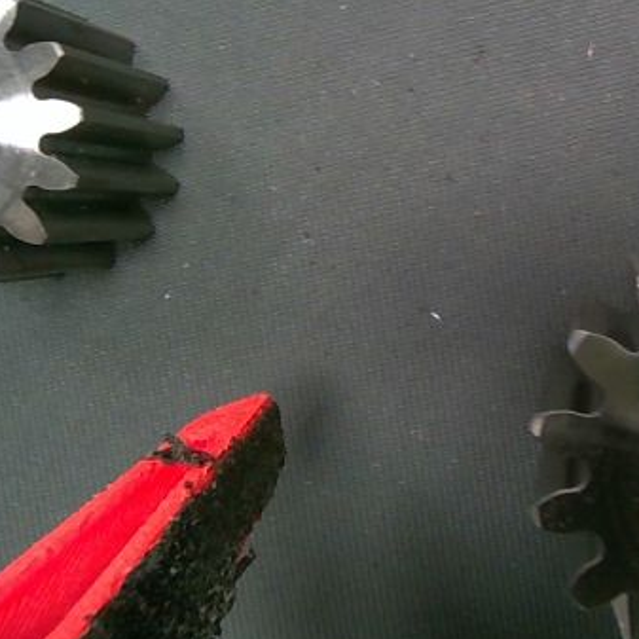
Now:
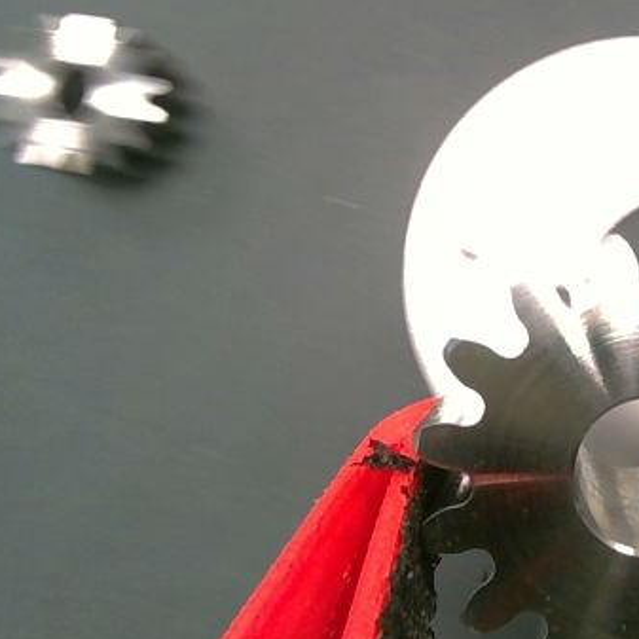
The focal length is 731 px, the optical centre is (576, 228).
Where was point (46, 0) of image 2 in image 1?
out of view
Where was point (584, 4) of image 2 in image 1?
out of view
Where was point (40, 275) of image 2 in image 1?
out of view
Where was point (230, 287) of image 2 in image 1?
hidden
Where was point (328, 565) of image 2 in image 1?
on the gripper
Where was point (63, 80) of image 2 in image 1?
out of view
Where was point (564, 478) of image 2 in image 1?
on the gripper
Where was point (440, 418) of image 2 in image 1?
on the gripper
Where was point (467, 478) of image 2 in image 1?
on the gripper
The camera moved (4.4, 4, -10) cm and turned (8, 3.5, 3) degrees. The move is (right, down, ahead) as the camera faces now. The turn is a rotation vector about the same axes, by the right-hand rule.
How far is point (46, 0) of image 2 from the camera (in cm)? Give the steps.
In image 1: out of view, so can't triangulate
Estimated depth ~ 21.4 cm
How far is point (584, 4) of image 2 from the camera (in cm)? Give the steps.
In image 1: out of view, so can't triangulate
Estimated depth ~ 22.3 cm
